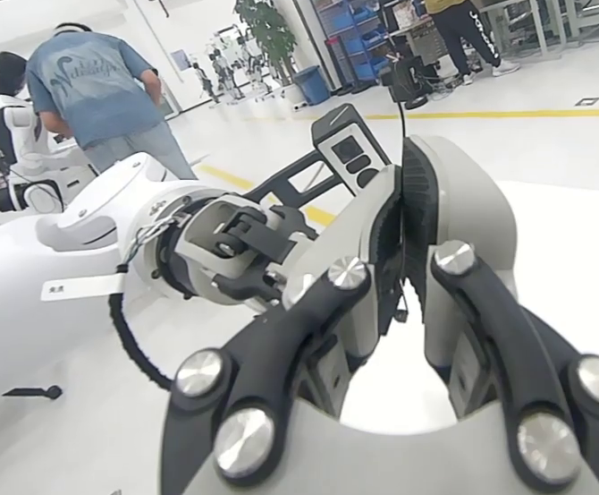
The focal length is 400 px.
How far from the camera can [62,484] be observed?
1873 mm

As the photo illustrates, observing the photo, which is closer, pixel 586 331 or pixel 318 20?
pixel 586 331

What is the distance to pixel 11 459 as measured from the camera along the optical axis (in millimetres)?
2187

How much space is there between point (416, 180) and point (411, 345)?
44.1 centimetres

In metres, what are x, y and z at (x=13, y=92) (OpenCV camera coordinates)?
(-1.541, -0.908, 2.562)

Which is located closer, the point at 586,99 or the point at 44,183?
the point at 586,99

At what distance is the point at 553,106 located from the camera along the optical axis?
227.8cm

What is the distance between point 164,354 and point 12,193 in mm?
1378

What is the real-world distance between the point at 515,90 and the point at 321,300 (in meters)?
3.471

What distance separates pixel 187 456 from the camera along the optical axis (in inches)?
2.92

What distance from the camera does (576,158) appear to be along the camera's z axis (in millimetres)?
1734

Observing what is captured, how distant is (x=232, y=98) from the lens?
21.667 ft

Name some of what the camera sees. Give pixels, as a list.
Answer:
- tie [402,117]

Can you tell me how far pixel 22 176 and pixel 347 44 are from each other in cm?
355.4

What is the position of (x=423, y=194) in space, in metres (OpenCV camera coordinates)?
(0.032, -0.014, 0.100)

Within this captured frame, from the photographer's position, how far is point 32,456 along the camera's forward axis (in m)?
2.123

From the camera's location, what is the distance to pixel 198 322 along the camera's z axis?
2.265 metres

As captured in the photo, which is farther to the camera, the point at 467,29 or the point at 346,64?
the point at 346,64
